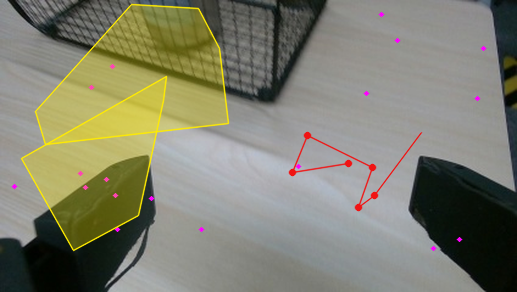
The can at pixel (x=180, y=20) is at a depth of 274 millimetres.
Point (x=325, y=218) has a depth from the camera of 202 millimetres.
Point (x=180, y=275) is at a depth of 181 millimetres.
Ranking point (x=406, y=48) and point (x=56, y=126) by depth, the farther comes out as point (x=406, y=48).
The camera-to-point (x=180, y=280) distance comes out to 179 millimetres.
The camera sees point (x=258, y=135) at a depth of 245 millimetres.
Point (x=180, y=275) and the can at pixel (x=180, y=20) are 241 millimetres apart.
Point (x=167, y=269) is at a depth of 183 millimetres.
